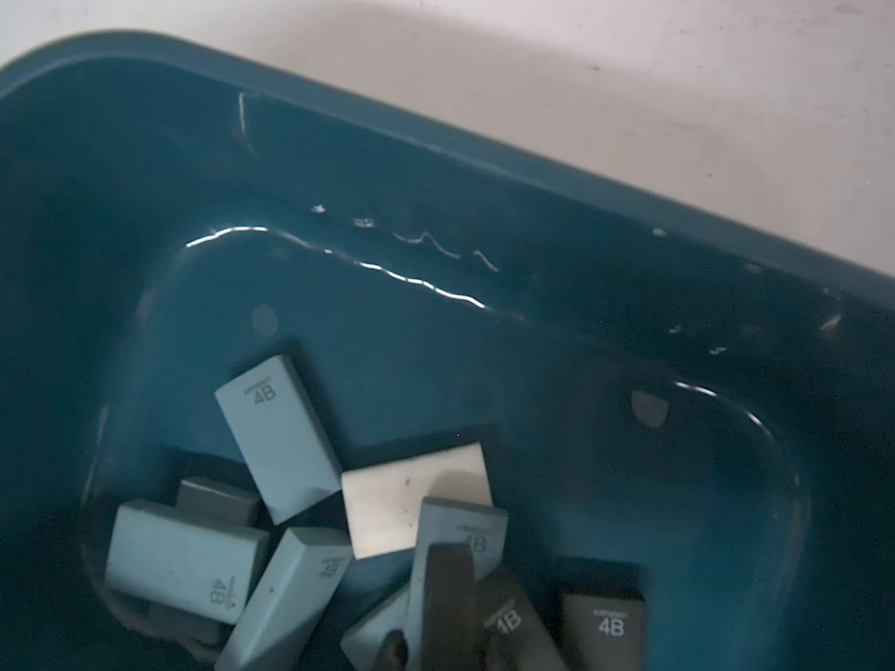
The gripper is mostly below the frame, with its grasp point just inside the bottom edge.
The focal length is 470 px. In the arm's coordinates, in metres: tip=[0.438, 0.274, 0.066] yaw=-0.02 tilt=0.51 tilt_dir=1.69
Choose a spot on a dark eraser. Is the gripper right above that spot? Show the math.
Dark eraser: pixel (507, 613)
Where the gripper would land: (438, 658)
Gap right in the image ~ 0.016 m
Gap up in the image ~ -0.002 m
Image right, in the arm's axes = (cos(yaw), sin(yaw)) = (cos(-0.02), sin(-0.02)) = (1.000, -0.020)
Image up, in the arm's axes = (-sin(yaw), cos(yaw)) = (0.020, 1.000)
Move = gap right * image right + gap up * image up = 0.016 * (1.000, -0.020) + (-0.002) * (0.020, 1.000) = (0.016, -0.002) m
New position = tip + move = (0.438, 0.274) + (0.016, -0.002) = (0.454, 0.272) m
Distance to move = sqrt(0.016**2 + (-0.002)**2) = 0.016 m
Lined up (within 0.02 m)? 0.016 < 0.02, so yes
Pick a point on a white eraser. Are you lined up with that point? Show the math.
White eraser: pixel (387, 489)
Where the gripper would land: (438, 658)
Gap right in the image ~ -0.019 m
Gap up in the image ~ 0.025 m
Image right, in the arm's axes = (cos(yaw), sin(yaw)) = (cos(-0.02), sin(-0.02)) = (1.000, -0.020)
Image up, in the arm's axes = (-sin(yaw), cos(yaw)) = (0.020, 1.000)
Move = gap right * image right + gap up * image up = -0.019 * (1.000, -0.020) + 0.025 * (0.020, 1.000) = (-0.018, 0.025) m
New position = tip + move = (0.438, 0.274) + (-0.018, 0.025) = (0.420, 0.299) m
Distance to move = sqrt((-0.018)**2 + 0.025**2) = 0.031 m
Lined up (within 0.02 m)? 0.031 >= 0.02, so no
